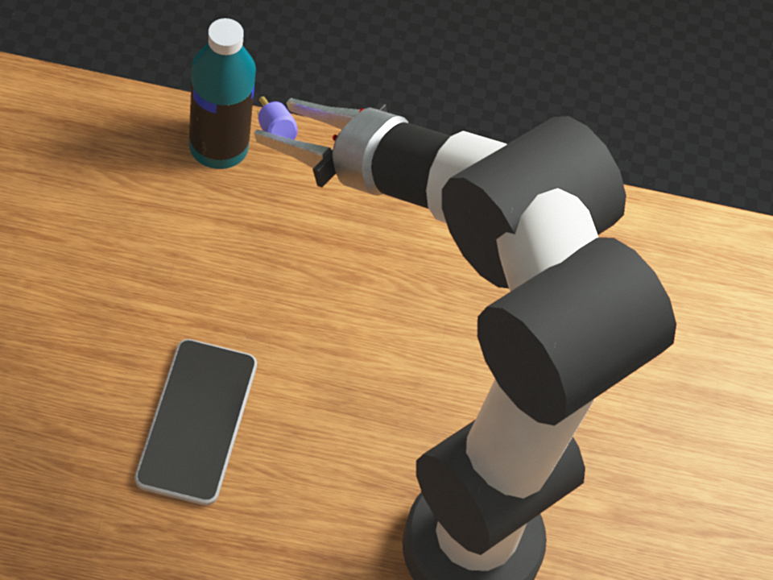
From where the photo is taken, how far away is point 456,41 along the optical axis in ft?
10.020

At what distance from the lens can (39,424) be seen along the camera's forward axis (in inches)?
63.20

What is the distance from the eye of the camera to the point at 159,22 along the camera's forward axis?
3005 millimetres

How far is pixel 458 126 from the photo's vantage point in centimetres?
296.5

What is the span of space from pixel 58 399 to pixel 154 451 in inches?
3.90

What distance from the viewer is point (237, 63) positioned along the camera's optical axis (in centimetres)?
165.2

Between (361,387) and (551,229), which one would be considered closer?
(551,229)

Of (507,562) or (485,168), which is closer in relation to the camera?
(485,168)

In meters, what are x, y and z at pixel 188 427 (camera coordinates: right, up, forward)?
(-0.170, -0.118, 1.610)

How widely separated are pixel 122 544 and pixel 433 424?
0.291 metres

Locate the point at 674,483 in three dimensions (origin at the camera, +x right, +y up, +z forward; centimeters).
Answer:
(25.2, -17.0, 164.4)

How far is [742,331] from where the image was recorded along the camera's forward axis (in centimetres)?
173.5

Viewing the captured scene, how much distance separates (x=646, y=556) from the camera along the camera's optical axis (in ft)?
5.266

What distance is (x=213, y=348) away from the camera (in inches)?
65.09

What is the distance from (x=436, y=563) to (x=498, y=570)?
0.169 feet

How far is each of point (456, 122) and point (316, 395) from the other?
137.7 centimetres

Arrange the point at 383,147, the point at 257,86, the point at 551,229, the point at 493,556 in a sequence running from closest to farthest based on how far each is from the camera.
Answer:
the point at 551,229
the point at 383,147
the point at 493,556
the point at 257,86
